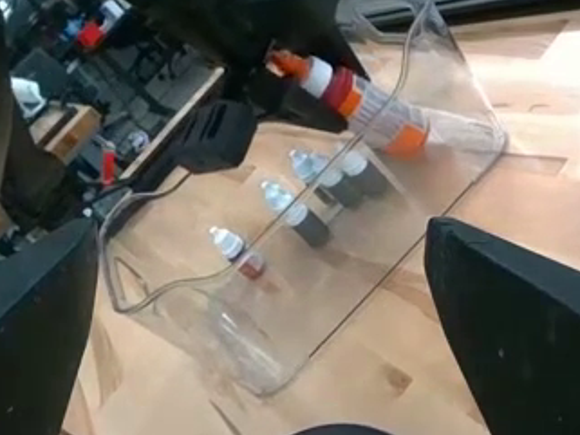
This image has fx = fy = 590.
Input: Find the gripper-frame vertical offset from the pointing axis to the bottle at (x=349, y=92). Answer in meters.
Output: down by 0.042m
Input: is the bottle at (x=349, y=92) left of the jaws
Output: no
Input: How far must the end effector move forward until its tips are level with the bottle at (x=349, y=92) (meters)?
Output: about 0.268m
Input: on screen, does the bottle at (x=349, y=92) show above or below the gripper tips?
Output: above
